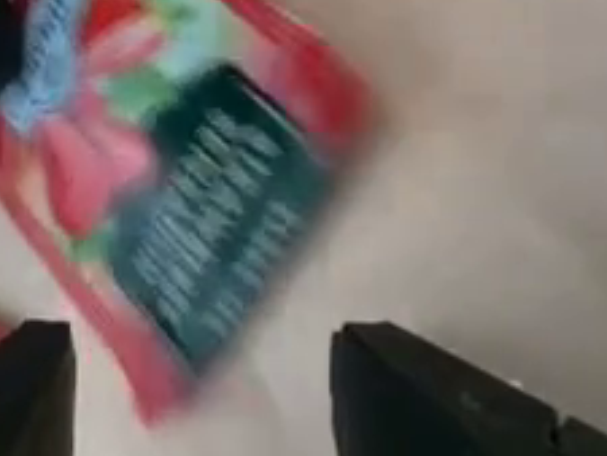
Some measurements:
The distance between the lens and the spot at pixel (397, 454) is 0.091 meters.
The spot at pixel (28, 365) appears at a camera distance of 0.085 meters.
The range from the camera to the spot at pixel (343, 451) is 0.103 meters.
